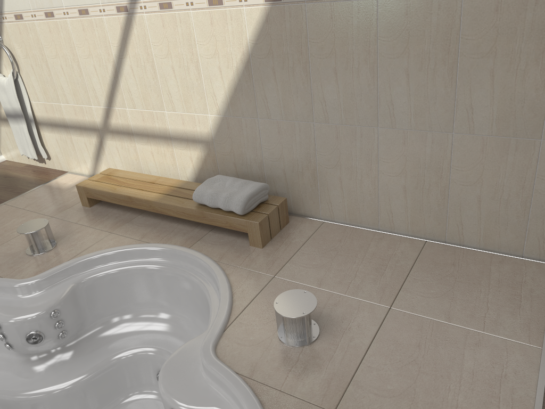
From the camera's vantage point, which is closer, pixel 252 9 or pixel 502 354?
pixel 502 354

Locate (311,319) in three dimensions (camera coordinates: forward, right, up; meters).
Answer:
(1.63, 0.13, -0.40)

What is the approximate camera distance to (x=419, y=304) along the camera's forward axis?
5.69 feet

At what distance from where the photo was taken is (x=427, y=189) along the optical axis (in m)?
2.00

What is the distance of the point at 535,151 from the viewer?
1.72 m

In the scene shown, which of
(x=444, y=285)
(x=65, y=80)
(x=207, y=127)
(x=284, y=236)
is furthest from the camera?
(x=65, y=80)

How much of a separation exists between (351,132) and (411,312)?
2.65 feet

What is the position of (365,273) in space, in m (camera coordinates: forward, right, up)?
(1.93, 0.38, -0.28)

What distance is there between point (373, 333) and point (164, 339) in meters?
1.11

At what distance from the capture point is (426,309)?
1705mm

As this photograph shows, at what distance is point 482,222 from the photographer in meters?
1.94

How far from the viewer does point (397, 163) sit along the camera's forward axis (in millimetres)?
2021

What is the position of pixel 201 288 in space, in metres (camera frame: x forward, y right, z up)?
(2.07, -0.31, -0.37)

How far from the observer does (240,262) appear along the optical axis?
210cm

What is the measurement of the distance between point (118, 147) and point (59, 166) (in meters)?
0.73

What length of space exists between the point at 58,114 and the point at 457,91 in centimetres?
252

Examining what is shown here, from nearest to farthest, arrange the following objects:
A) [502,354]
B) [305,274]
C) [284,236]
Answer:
[502,354] < [305,274] < [284,236]

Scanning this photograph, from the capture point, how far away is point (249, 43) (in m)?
2.13

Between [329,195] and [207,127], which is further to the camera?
[207,127]

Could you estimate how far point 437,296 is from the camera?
176cm

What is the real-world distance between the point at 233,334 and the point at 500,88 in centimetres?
130

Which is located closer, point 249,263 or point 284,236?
point 249,263

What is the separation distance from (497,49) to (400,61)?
0.34m
